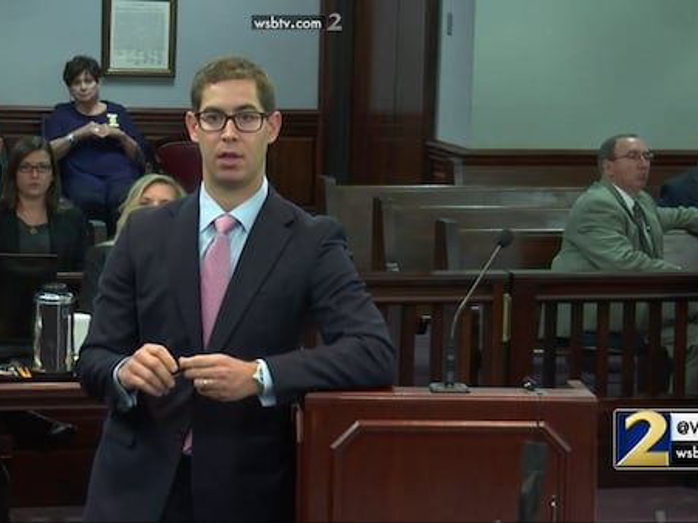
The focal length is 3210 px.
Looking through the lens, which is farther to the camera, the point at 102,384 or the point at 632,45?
the point at 632,45

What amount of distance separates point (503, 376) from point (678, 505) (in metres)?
0.75

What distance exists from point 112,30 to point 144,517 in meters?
17.3

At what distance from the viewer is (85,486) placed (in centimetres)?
1051

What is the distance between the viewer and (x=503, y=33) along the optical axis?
18184 mm

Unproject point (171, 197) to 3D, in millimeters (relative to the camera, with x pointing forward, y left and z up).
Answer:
(9900, 550, 198)

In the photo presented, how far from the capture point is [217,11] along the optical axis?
22816 millimetres

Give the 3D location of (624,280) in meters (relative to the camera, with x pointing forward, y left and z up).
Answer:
(11.16, -0.96, -0.07)

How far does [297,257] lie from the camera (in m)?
5.22

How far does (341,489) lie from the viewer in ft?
16.1

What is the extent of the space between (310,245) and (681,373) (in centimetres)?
631

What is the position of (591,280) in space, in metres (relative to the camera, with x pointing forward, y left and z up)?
(11.09, -0.84, -0.07)

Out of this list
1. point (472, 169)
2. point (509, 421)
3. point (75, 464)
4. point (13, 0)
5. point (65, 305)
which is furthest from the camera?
point (13, 0)

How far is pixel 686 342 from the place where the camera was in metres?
11.5

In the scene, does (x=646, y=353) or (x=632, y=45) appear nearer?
(x=646, y=353)

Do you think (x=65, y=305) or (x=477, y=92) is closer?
(x=65, y=305)

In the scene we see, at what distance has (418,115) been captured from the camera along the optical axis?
20.1 metres

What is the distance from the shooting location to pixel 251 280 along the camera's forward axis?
5130mm

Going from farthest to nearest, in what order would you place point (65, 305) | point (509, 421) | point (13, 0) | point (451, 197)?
1. point (13, 0)
2. point (451, 197)
3. point (65, 305)
4. point (509, 421)

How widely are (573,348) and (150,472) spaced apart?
20.3ft

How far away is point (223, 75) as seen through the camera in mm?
5134

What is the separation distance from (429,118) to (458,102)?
101 centimetres

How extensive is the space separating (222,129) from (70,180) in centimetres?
1286
